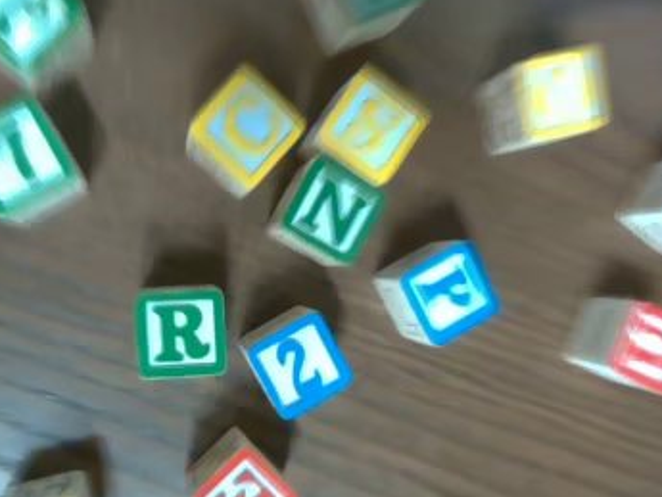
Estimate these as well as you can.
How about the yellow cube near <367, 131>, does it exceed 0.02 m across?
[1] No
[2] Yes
2
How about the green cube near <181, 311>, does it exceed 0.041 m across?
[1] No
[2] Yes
1
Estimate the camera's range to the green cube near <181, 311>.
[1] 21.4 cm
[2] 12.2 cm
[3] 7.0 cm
1
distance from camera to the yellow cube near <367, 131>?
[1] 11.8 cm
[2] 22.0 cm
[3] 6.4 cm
2
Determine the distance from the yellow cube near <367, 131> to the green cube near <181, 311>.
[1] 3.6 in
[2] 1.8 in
1
